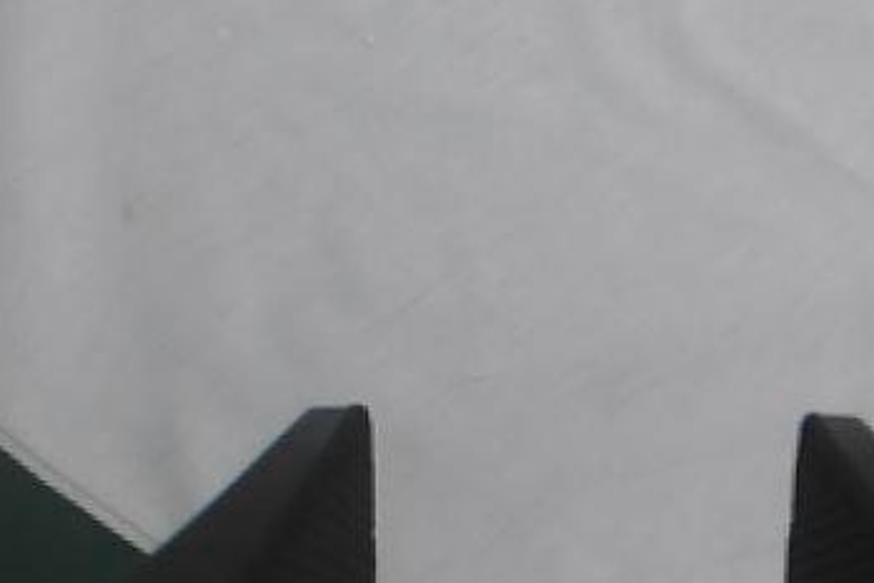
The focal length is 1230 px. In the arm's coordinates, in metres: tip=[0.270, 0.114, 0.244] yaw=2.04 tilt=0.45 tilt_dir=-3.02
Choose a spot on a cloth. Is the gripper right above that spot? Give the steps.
Cloth: pixel (592, 56)
Where the gripper would land: (455, 355)
Error right in the picture ≈ 0.029 m
Error up in the picture ≈ 0.070 m
Picture right, in the arm's axes = (cos(yaw), sin(yaw)) = (cos(2.04), sin(2.04)) = (-0.452, 0.892)
Picture up, in the arm's axes = (-sin(yaw), cos(yaw)) = (-0.892, -0.452)
Move = error right × picture right + error up × picture up = 0.029 × (-0.452, 0.892) + 0.070 × (-0.892, -0.452) = (-0.076, -0.006) m
Goal = tip + move = (0.270, 0.114) + (-0.076, -0.006) = (0.194, 0.108) m
Length of the move = √((-0.076)² + (-0.006)²) = 0.076 m
Lined up (within 0.02 m)? 0.076 ≥ 0.02, so no
